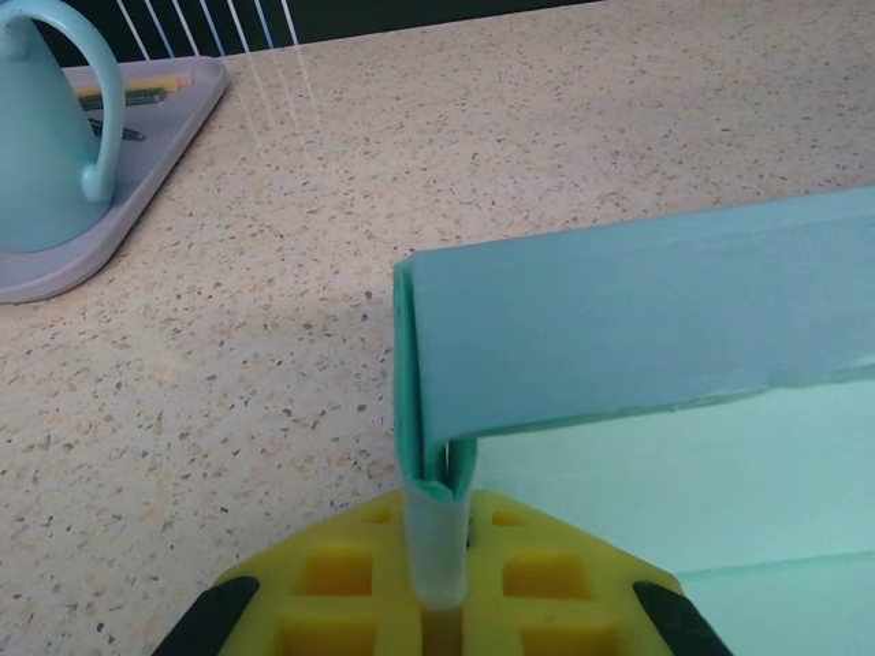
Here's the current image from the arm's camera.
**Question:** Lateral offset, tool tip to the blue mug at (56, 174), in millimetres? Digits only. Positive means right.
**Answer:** -172

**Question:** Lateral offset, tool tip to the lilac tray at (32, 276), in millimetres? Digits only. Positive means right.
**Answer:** -188

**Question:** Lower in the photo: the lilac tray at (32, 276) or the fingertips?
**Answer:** the fingertips

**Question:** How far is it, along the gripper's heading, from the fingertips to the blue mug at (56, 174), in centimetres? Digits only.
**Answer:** 16.6

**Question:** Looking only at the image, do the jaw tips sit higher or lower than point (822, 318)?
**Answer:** lower

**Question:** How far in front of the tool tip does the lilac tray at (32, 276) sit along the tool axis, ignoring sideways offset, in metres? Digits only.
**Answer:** 0.153

